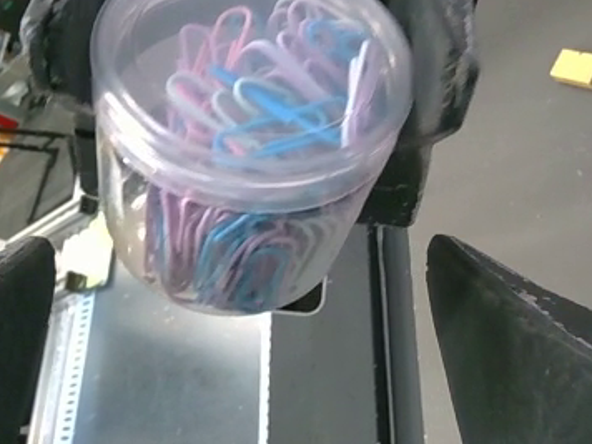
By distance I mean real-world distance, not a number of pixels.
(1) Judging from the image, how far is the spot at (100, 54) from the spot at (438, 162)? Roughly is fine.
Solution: 0.47 metres
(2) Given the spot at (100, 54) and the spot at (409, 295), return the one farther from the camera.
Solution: The spot at (409, 295)
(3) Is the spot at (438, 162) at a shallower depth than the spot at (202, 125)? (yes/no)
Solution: No
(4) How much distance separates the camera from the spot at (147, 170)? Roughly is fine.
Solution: 0.11 metres
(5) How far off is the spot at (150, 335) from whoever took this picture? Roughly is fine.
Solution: 0.77 metres
